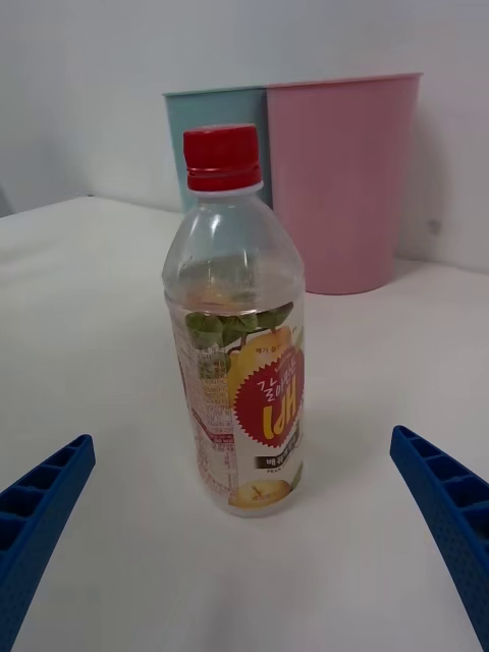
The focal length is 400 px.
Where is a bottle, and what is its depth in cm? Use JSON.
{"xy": [234, 292], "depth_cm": 16.7}
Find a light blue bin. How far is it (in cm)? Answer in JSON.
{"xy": [182, 112], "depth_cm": 47.9}
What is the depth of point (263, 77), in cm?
57.7
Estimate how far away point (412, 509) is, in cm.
23.4
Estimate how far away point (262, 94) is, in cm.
45.6
